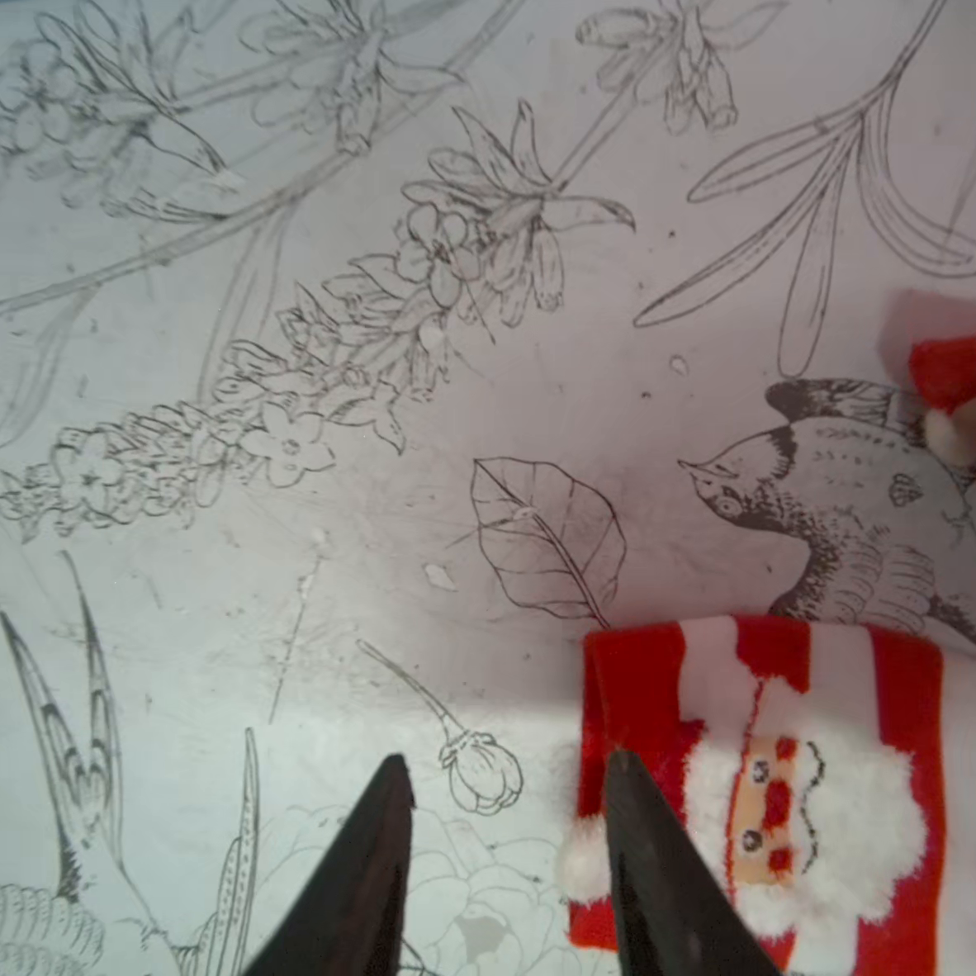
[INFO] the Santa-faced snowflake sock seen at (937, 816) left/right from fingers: Right 103 mm
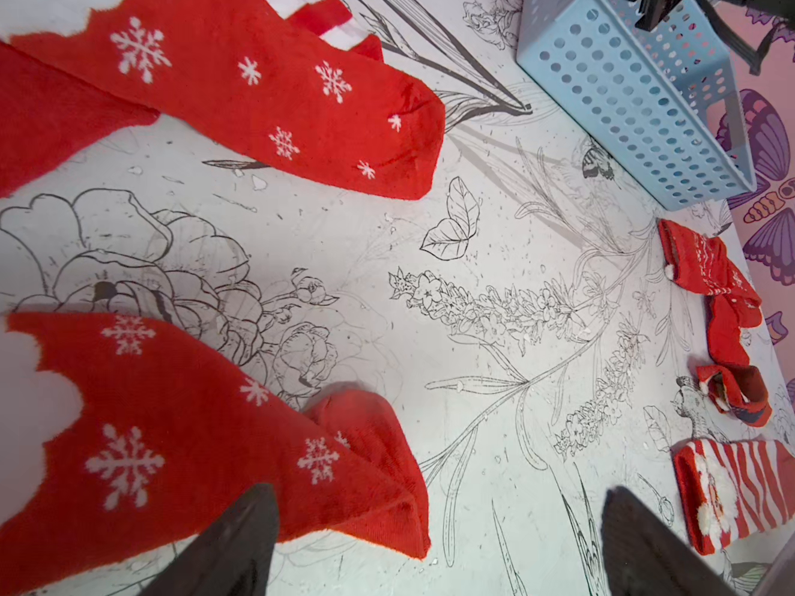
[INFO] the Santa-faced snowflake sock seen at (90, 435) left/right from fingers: Left 109 mm
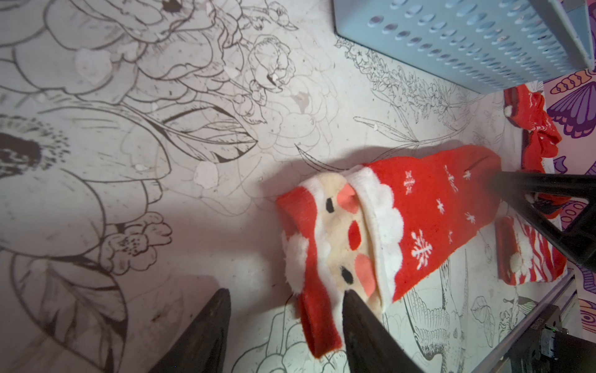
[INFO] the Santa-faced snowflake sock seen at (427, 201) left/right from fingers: Right 102 mm
